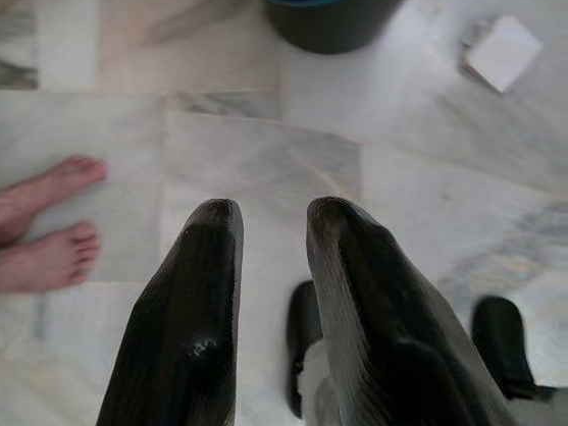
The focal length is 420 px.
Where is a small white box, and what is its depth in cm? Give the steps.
Location: (505, 50)
Endpoints: (480, 77), (525, 29)
Span in the image = √((525 − 480)² + (77 − 29)²) = 66 px
Actual span ≈ 11.1 cm
Depth = focal length × actual span / span in the image = 420 × 11.1 / 66 = 70.6 cm
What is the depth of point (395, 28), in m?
0.704
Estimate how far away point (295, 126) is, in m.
0.694
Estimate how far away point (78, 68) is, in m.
0.756
